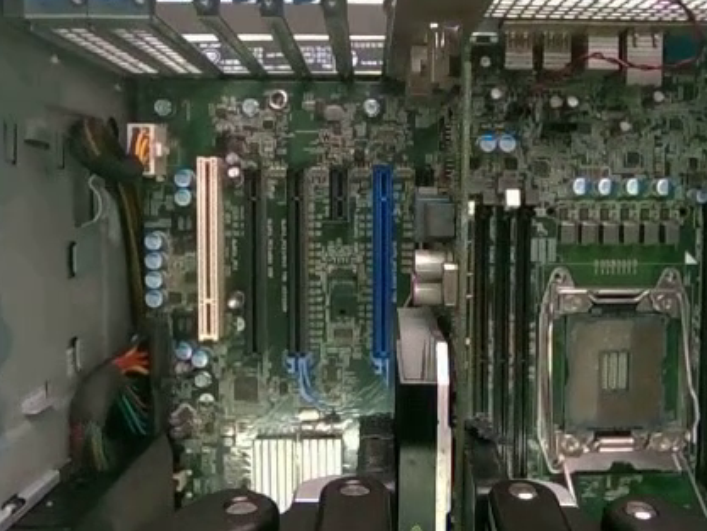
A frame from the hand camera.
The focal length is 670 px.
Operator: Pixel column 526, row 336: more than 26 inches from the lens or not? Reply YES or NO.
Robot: NO
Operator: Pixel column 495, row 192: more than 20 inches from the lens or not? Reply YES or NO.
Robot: NO
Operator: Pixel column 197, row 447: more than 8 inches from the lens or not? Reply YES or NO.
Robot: YES
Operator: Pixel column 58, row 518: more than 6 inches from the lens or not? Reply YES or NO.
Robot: YES
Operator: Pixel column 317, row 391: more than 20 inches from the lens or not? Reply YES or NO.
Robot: NO
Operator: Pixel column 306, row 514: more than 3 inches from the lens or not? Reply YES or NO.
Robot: YES
